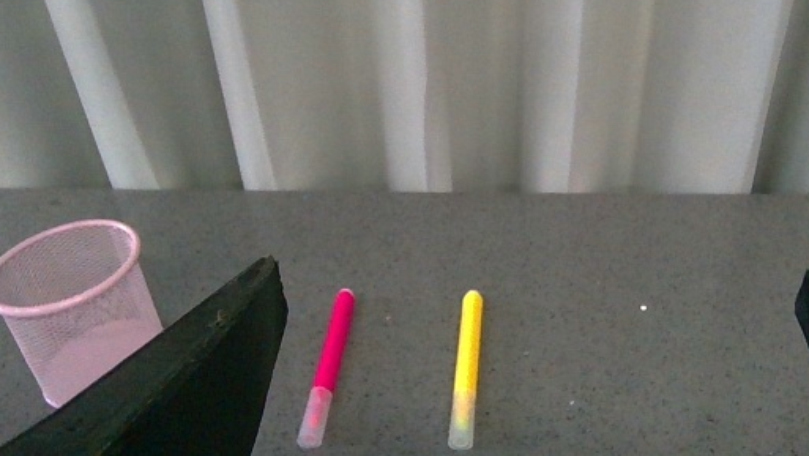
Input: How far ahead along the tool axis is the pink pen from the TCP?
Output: I'd say 0.188m.
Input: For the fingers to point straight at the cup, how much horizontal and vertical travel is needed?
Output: 0.254m to the left and 0.194m down in the gripper's own frame.
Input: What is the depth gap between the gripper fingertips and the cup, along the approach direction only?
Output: That'd be 0.180m.
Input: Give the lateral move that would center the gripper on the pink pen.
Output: 0.116m to the left to line up with the pink pen.
